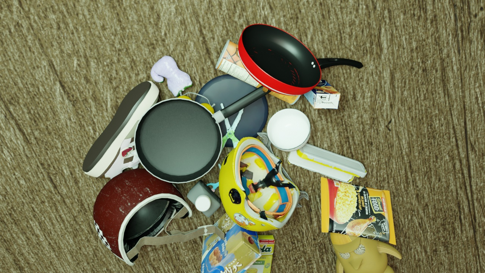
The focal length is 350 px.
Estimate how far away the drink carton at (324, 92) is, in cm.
86.8
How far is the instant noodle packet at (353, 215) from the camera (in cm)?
98.6
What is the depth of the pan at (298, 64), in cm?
84.3
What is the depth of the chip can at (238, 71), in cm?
86.8
